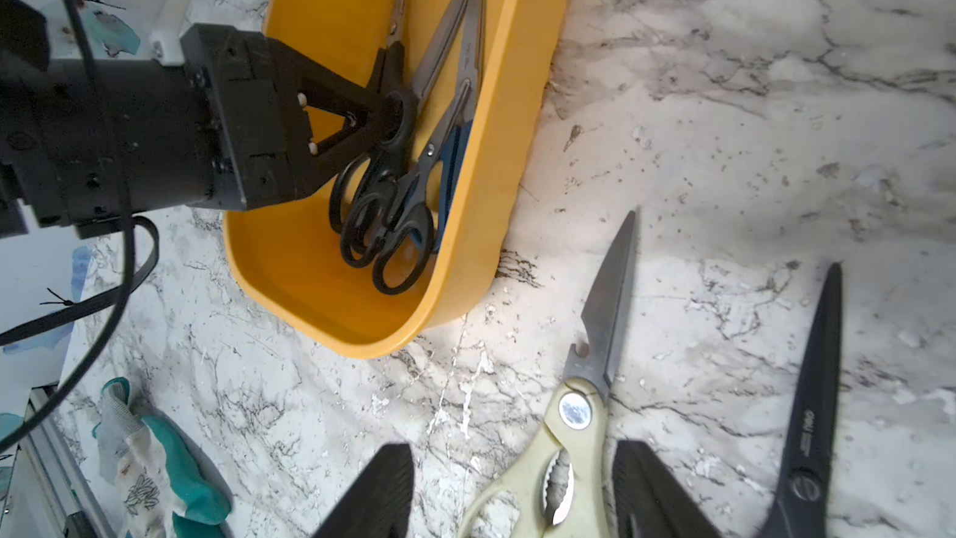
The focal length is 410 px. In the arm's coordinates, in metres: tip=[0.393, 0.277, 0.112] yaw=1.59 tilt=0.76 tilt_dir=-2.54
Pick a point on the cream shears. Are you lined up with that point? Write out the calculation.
Cream shears: at (575, 412)
Going straight down, the gripper lands at: (606, 391)
Error right in the picture ≈ -0.013 m
Error up in the picture ≈ -0.009 m
Picture right, in the arm's axes = (cos(yaw), sin(yaw)) = (cos(1.59), sin(1.59)) = (-0.019, 1.000)
Picture up, in the arm's axes = (-sin(yaw), cos(yaw)) = (-1.000, -0.019)
Move = error right × picture right + error up × picture up = -0.013 × (-0.019, 1.000) + (-0.009) × (-1.000, -0.019) = (0.009, -0.013) m
Goal = tip + move = (0.393, 0.277) + (0.009, -0.013) = (0.402, 0.264) m
Distance to move = √(0.009² + (-0.013)²) = 0.016 m
Lined up (within 0.02 m)? 0.016 < 0.02, so yes
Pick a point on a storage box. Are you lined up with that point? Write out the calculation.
Storage box: at (292, 253)
Going straight down, the gripper lands at: (606, 391)
Error right in the picture ≈ -0.166 m
Error up in the picture ≈ 0.061 m
Picture right, in the arm's axes = (cos(yaw), sin(yaw)) = (cos(1.59), sin(1.59)) = (-0.019, 1.000)
Picture up, in the arm's axes = (-sin(yaw), cos(yaw)) = (-1.000, -0.019)
Move = error right × picture right + error up × picture up = -0.166 × (-0.019, 1.000) + 0.061 × (-1.000, -0.019) = (-0.058, -0.167) m
Goal = tip + move = (0.393, 0.277) + (-0.058, -0.167) = (0.335, 0.110) m
Distance to move = √((-0.058)² + (-0.167)²) = 0.177 m
Lined up (within 0.02 m)? 0.177 ≥ 0.02, so no
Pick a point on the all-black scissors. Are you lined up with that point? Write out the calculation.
All-black scissors: at (813, 412)
Going straight down, the gripper lands at: (606, 391)
Error right in the picture ≈ 0.075 m
Error up in the picture ≈ 0.001 m
Picture right, in the arm's axes = (cos(yaw), sin(yaw)) = (cos(1.59), sin(1.59)) = (-0.019, 1.000)
Picture up, in the arm's axes = (-sin(yaw), cos(yaw)) = (-1.000, -0.019)
Move = error right × picture right + error up × picture up = 0.075 × (-0.019, 1.000) + 0.001 × (-1.000, -0.019) = (-0.002, 0.075) m
Goal = tip + move = (0.393, 0.277) + (-0.002, 0.075) = (0.391, 0.352) m
Distance to move = √((-0.002)² + 0.075²) = 0.075 m
Lined up (within 0.02 m)? 0.075 ≥ 0.02, so no
